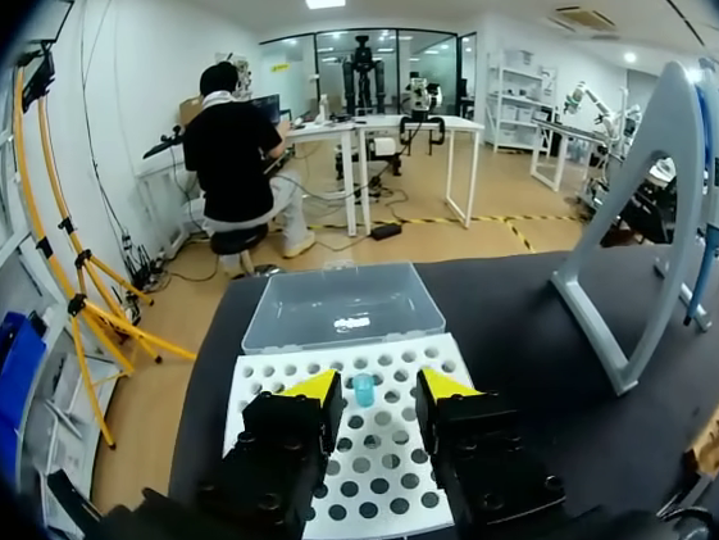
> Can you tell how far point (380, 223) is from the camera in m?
~1.95 meters.
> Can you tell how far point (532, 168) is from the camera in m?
~2.71 meters.
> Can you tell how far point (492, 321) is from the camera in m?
~0.23 meters.
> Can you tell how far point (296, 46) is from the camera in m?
~3.89 meters.
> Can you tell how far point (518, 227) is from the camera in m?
~1.81 meters.
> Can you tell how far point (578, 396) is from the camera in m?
~0.15 meters.
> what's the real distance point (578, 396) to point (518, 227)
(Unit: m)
~2.00 meters.
